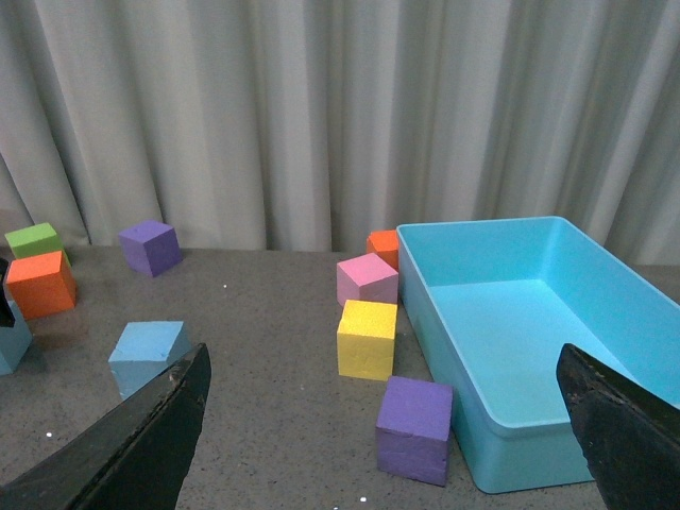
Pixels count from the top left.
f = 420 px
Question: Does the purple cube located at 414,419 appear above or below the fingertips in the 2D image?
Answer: Below

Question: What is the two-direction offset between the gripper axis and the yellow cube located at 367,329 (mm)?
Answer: Right: 19 millimeters, down: 213 millimeters

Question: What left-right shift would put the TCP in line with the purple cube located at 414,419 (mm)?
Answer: Right: 53 millimeters

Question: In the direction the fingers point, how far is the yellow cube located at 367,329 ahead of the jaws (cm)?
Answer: 26.9 centimeters

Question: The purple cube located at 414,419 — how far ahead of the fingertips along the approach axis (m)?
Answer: 0.160 meters

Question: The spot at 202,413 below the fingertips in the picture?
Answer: Yes

